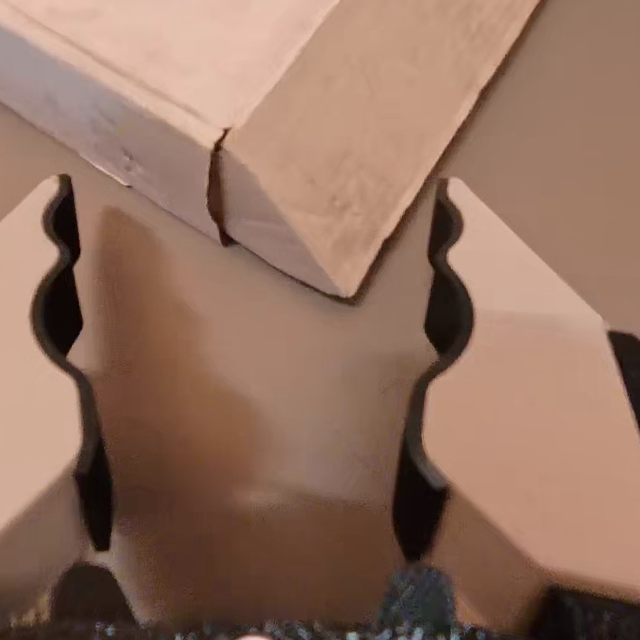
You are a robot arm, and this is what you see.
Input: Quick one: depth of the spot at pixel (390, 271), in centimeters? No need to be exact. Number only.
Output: 17
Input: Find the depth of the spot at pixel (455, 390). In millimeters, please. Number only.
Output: 85
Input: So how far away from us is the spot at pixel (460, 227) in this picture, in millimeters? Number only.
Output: 116
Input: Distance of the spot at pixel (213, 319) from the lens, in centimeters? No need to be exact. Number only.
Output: 16
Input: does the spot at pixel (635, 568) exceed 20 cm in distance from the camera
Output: nope
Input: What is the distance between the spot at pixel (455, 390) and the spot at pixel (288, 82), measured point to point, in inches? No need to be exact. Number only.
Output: 3
